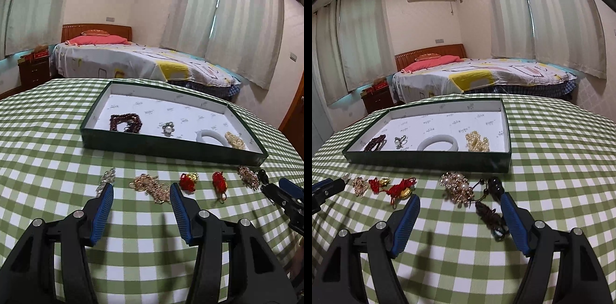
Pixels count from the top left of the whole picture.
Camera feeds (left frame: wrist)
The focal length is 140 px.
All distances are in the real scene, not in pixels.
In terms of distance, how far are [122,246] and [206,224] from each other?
85mm

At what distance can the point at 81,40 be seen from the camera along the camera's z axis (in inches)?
52.06

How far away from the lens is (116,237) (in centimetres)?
11.5

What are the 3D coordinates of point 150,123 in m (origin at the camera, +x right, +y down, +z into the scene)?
(-0.003, -0.051, 0.259)

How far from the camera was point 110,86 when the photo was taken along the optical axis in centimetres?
31.6

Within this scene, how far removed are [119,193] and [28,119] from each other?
0.25m

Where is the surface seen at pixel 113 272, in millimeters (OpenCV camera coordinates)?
(-31, 105, 89)

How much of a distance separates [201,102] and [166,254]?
1.176ft

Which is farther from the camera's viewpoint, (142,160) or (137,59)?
(137,59)

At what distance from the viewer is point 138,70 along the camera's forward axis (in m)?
0.56

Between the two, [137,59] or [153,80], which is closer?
[153,80]

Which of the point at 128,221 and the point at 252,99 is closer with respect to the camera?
the point at 128,221

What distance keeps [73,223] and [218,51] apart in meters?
1.98

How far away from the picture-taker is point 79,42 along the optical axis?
130.6 centimetres

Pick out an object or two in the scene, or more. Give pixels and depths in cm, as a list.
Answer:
- green checked table [25,145]: 16.2 cm

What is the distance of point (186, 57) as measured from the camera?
134.5cm

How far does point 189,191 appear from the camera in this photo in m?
0.17

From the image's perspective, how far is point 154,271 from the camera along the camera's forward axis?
97 millimetres
